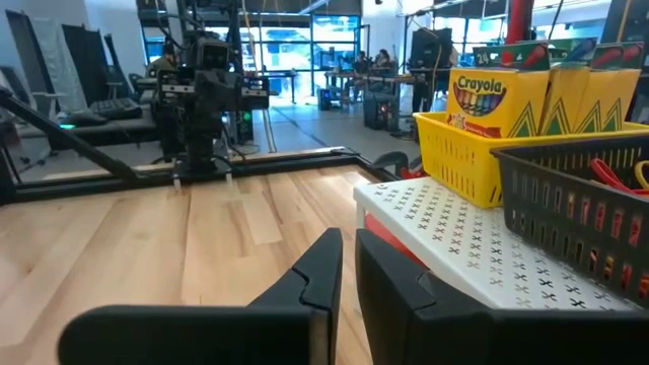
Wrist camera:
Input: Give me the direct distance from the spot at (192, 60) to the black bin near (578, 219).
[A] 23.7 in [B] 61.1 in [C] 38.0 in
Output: A
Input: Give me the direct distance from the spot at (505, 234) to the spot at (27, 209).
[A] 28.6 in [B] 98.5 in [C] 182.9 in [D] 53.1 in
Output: A
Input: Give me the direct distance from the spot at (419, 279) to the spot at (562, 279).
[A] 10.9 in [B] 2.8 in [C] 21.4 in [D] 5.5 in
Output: D
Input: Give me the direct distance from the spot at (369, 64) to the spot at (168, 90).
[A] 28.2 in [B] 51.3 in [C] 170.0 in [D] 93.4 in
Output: C
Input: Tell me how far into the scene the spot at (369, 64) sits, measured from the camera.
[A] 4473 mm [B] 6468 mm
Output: A
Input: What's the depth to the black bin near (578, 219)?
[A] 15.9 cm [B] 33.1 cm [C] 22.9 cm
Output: A
